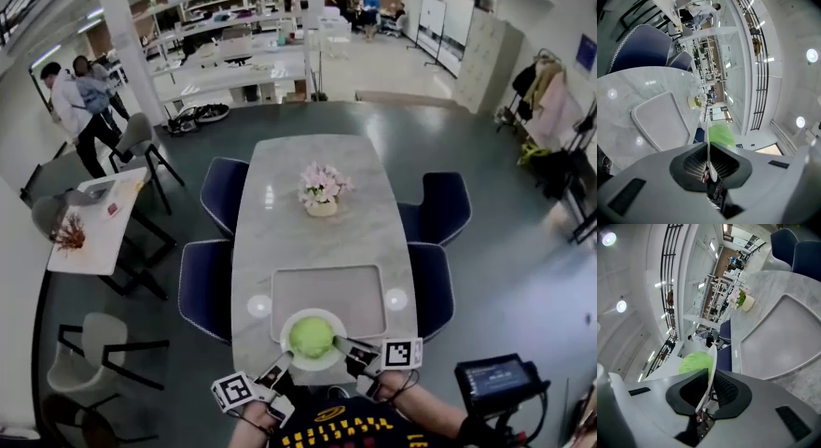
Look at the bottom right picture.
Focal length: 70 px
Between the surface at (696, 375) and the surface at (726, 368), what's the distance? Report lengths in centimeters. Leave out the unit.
54.7
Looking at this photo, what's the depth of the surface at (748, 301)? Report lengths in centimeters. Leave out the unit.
41.3
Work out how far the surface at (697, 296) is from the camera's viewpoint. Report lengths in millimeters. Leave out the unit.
2621
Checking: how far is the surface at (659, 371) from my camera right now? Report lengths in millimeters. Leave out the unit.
2138
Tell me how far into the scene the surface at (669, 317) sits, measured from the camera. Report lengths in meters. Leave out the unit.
3.773
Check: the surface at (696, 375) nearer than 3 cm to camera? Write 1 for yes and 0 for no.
0
